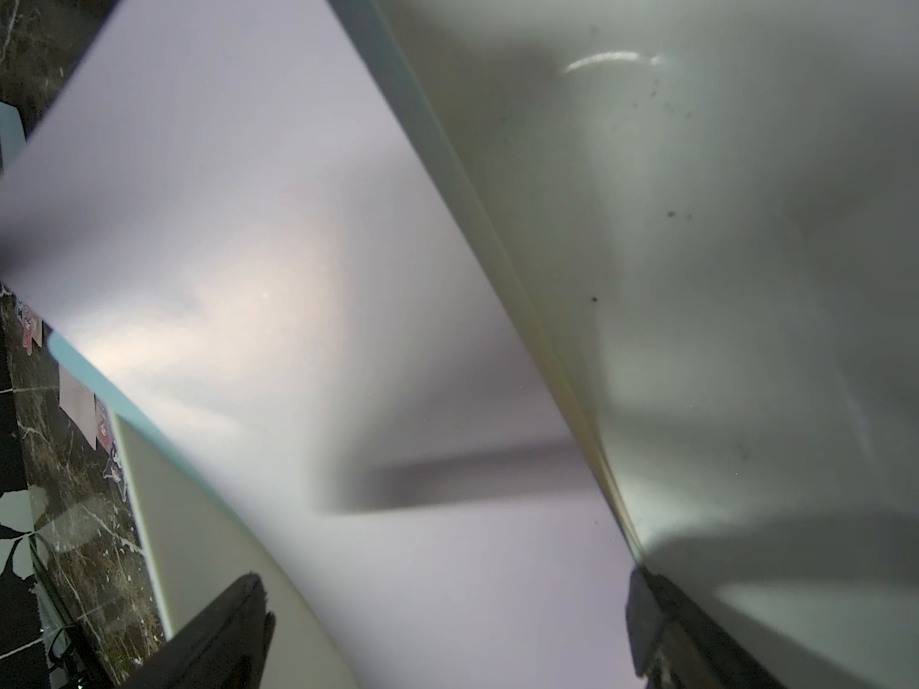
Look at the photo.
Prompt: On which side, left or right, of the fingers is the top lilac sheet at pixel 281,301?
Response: left

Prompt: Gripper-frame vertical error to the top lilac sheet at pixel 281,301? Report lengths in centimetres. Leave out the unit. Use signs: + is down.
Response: -6

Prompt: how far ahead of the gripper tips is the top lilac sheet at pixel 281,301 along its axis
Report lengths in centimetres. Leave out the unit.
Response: 2

